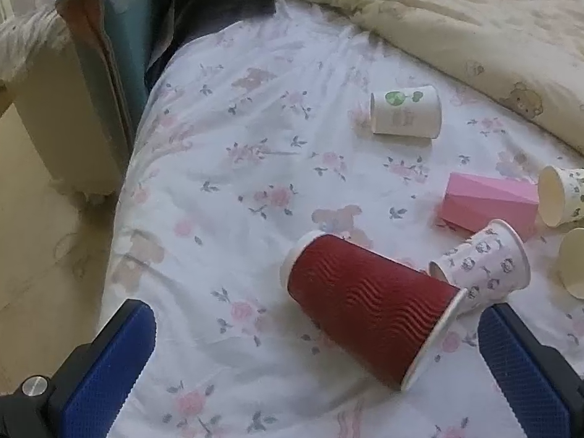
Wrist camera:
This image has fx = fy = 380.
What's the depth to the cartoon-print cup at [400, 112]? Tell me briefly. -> About 43.0 centimeters from the camera.
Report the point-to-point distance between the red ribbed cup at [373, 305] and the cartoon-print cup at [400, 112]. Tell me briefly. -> Somewhere around 26.2 centimeters.
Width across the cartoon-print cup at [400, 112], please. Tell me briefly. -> Something like 5.7 centimeters.
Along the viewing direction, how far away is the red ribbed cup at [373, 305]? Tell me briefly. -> Around 23.8 centimeters.
